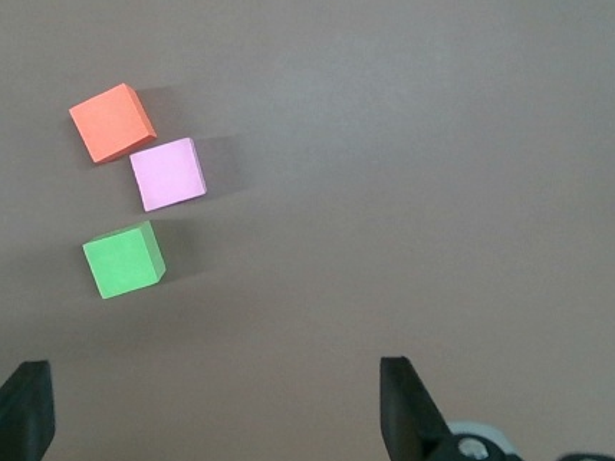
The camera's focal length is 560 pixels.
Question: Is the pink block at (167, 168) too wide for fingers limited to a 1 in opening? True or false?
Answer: True

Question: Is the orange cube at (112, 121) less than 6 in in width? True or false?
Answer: True

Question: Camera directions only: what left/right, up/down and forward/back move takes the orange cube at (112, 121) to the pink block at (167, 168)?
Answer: Right by 2.1 in, down by 1.9 in and forward by 0.1 in

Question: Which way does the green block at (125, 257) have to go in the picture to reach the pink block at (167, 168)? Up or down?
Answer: Up

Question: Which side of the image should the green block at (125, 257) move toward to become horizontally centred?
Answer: Right

